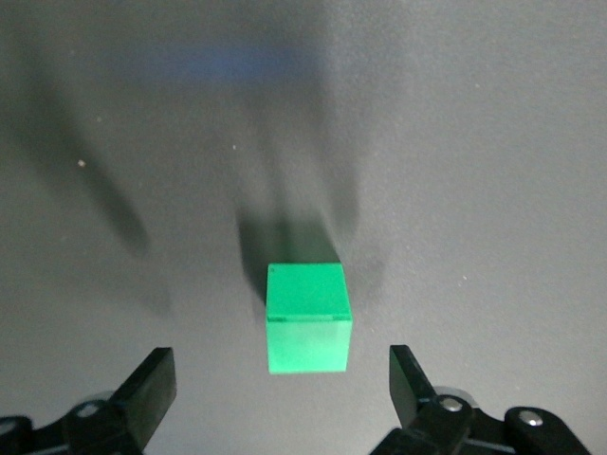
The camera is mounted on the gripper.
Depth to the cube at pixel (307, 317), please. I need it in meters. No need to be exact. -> The distance between the lens and the cube at pixel (307, 317) is 0.14 metres.
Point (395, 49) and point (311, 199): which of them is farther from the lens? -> From the camera's viewpoint, the farther of point (395, 49) and point (311, 199) is point (311, 199).
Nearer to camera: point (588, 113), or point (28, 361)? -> Of the two, point (588, 113) and point (28, 361), the one nearest the camera is point (588, 113).
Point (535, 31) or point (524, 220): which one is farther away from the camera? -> For point (535, 31) versus point (524, 220), the deeper object is point (524, 220).
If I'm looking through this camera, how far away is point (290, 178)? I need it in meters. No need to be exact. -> Judging by eye, point (290, 178) is 0.14 metres from the camera.
